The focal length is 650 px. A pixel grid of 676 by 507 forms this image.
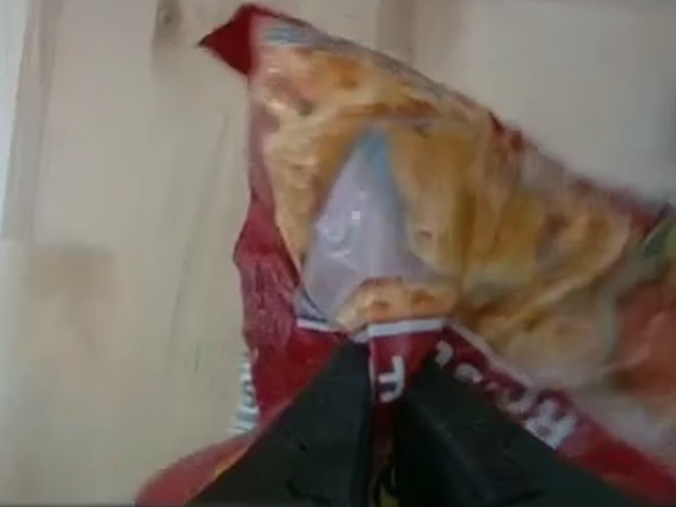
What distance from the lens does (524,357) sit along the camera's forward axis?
0.365 ft

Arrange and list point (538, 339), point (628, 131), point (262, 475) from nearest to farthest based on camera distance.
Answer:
point (262, 475) → point (538, 339) → point (628, 131)

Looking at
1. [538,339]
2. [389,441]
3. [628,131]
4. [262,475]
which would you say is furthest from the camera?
[628,131]

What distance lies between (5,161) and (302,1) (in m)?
0.101

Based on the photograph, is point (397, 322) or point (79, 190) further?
point (79, 190)

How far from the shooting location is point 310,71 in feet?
0.363

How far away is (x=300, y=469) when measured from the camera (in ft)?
0.211

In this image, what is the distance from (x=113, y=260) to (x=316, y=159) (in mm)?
99

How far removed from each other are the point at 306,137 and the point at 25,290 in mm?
123

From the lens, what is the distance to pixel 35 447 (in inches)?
7.32

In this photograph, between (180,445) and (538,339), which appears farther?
(180,445)

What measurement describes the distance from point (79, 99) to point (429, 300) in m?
0.138

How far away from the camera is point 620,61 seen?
157mm

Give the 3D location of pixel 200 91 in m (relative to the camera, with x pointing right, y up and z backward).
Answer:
(-0.039, 0.045, -0.181)

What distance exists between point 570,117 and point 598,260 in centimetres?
5.4

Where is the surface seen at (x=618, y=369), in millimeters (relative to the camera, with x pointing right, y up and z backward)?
(51, -21, -120)

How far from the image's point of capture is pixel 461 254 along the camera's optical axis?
0.336 ft

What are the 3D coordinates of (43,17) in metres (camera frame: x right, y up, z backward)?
(-0.089, 0.071, -0.194)

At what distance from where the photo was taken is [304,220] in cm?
10.7

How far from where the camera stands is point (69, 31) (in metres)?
0.191

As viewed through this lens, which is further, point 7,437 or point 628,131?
point 7,437

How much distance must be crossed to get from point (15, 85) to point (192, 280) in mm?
84

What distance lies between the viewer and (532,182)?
0.376 feet
